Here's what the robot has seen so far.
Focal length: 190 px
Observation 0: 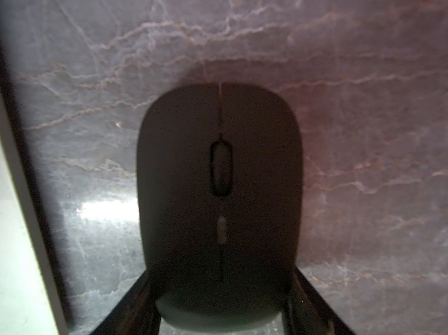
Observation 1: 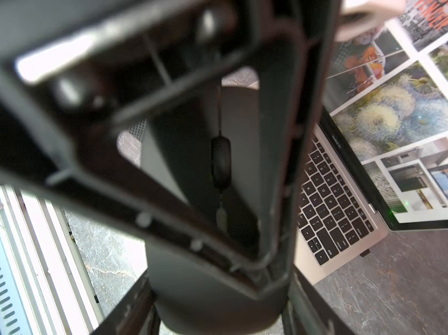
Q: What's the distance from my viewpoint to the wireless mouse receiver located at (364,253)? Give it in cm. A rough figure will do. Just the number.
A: 30
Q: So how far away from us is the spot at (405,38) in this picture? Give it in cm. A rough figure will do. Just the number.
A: 21
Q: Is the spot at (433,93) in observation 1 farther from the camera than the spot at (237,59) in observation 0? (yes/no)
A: yes
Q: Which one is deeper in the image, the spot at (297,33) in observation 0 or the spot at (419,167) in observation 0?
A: spot at (419,167) in observation 0
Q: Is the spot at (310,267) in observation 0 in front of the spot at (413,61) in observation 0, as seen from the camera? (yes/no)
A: no
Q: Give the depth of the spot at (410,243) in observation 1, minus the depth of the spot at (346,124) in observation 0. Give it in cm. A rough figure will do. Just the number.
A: 23
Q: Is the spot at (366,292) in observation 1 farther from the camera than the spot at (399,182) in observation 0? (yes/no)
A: yes
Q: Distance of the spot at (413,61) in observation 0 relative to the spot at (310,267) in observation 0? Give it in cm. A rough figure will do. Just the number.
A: 10
